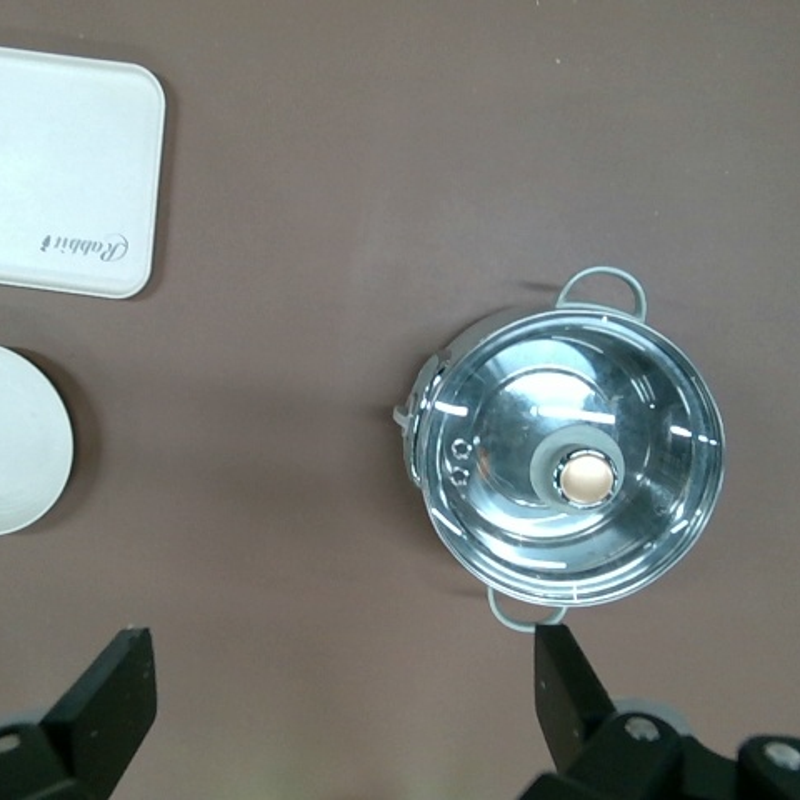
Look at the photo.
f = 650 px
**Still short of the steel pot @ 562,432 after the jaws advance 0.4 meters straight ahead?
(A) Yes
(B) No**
(B)

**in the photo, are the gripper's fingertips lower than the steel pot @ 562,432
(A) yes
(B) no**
(A)

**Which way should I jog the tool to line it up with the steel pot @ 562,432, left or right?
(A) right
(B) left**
(A)

